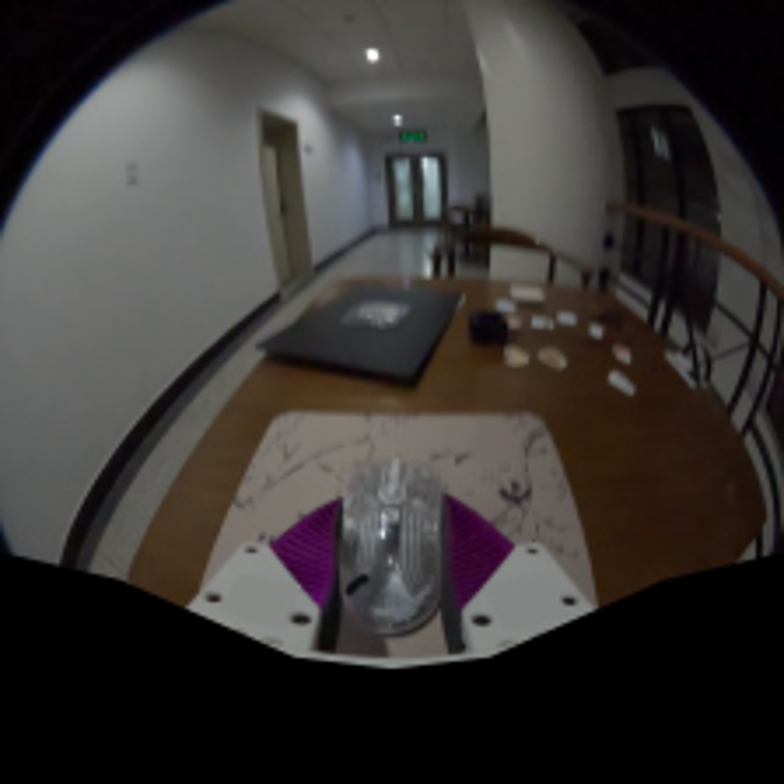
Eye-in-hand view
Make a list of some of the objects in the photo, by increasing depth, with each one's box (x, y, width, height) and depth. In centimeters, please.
1. beige mouse pad: [203, 413, 392, 189]; 23.0 cm
2. beige shell: [504, 346, 24, 22]; 37.5 cm
3. small black box: [469, 312, 39, 31]; 38.6 cm
4. black laptop: [259, 287, 203, 98]; 41.9 cm
5. brown door: [259, 112, 56, 178]; 241.2 cm
6. brown door: [385, 154, 63, 74]; 550.8 cm

